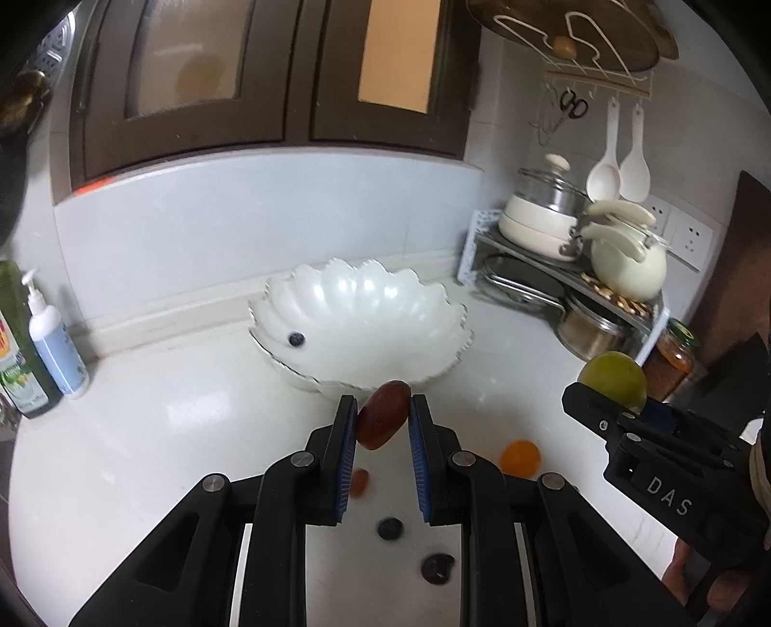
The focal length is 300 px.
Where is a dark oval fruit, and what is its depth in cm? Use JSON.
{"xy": [384, 414], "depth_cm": 11.0}
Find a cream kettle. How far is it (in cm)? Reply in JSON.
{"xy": [627, 255], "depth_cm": 31.1}
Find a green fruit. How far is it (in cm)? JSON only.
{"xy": [611, 373], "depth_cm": 12.6}
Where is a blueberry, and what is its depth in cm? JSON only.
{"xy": [437, 566], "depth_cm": 17.1}
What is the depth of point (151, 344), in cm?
35.5
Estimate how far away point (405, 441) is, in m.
0.297
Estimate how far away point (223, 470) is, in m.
0.235
